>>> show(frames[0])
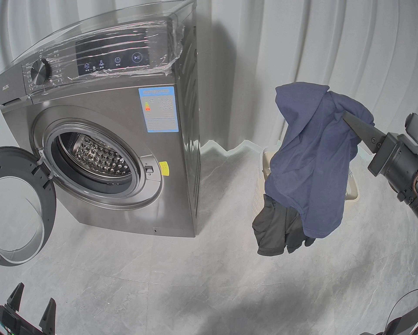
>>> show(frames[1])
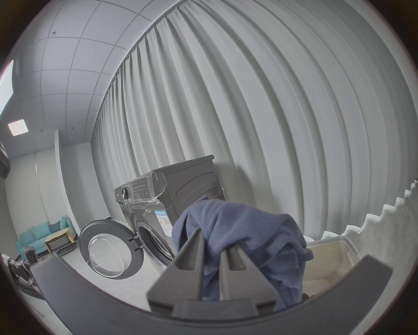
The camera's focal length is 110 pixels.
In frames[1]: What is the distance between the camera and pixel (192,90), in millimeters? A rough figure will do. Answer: 753 mm
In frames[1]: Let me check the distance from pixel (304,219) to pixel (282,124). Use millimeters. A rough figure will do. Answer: 682 mm
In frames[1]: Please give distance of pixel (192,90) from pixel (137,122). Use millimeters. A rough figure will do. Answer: 819 mm
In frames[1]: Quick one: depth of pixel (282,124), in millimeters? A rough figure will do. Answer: 565 mm
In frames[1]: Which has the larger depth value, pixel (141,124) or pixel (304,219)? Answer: pixel (141,124)
